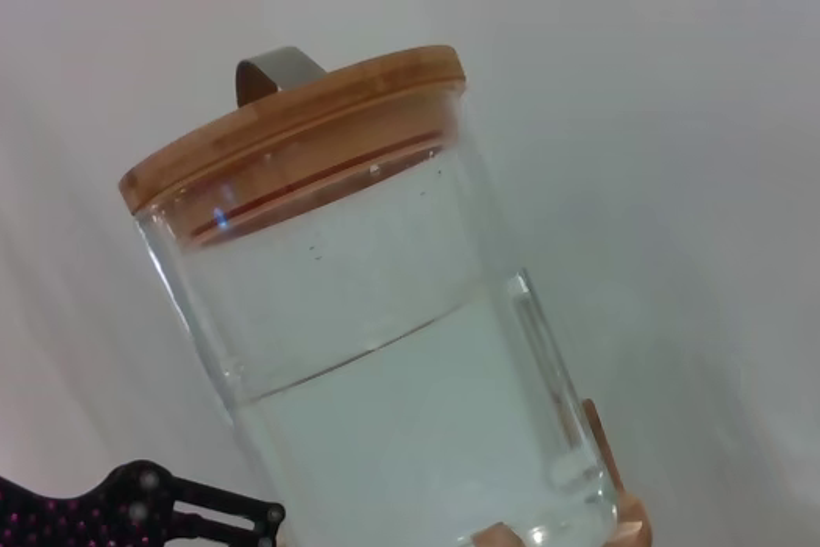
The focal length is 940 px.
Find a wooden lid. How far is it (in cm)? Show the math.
Location: (227, 141)
Edge pixels: (121, 184), (456, 58)
Size in pixels = √((456 − 121)² + (184 − 58)²) = 358 px
Actual size ≈ 14.6 cm
Depth = focal length × actual size ÷ size in pixels = 940 × 14.6 ÷ 358 = 38.3 cm
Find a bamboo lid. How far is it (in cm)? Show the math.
Location: (369, 92)
Edge pixels: (276, 94), (316, 187)
Size in pixels = √((316 − 276)² + (187 − 94)²) = 101 px
Actual size ≈ 3.7 cm
Depth = focal length × actual size ÷ size in pixels = 940 × 3.7 ÷ 101 = 34.4 cm
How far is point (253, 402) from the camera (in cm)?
40.0
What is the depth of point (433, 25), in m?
0.574
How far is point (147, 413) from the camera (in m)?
1.116
